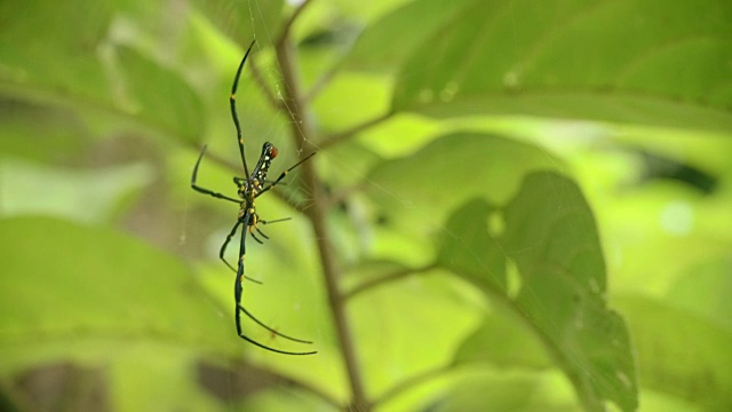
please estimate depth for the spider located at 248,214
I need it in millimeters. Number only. 497
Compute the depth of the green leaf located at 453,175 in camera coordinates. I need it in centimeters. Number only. 53.4
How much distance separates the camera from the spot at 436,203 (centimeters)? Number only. 54.2
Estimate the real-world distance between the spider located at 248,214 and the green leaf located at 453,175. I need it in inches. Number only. 3.7
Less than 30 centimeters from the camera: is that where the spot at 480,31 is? no
